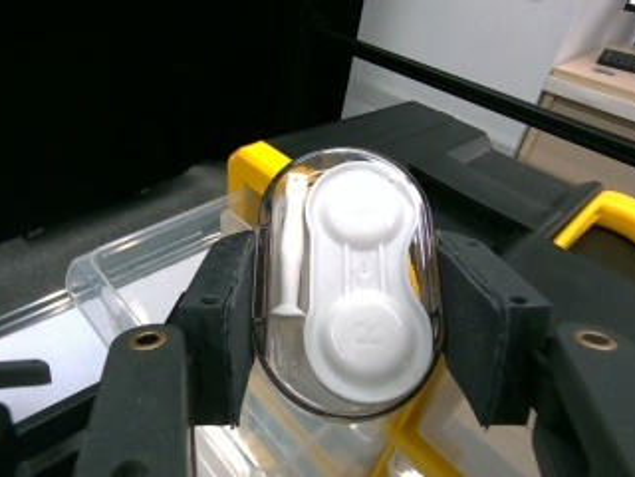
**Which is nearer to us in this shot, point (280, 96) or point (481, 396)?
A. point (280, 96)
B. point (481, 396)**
B. point (481, 396)

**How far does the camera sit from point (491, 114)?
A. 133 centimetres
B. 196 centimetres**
A. 133 centimetres

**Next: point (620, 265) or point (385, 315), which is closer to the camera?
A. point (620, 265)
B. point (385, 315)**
B. point (385, 315)

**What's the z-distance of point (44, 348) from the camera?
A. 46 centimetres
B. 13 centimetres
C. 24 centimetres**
A. 46 centimetres

